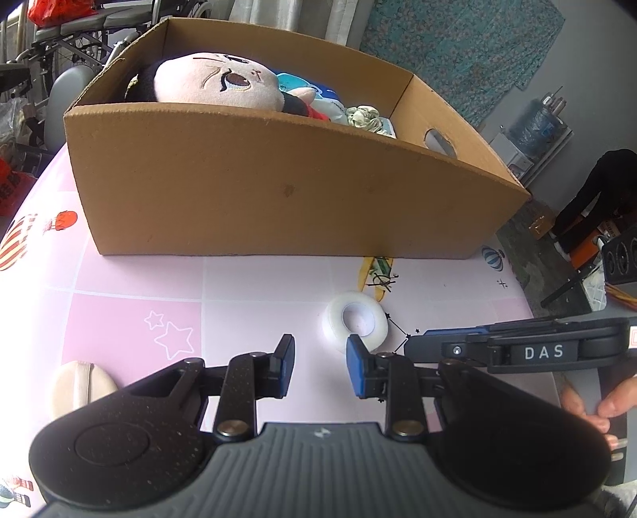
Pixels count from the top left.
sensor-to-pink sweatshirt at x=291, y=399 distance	not found
distant one of pixel x=573, y=246, pixel x=117, y=303	pixel x=573, y=246
point-to-point distance pixel x=440, y=299–pixel x=448, y=195	0.101 m
plush doll (x, y)	x=217, y=82
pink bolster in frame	no
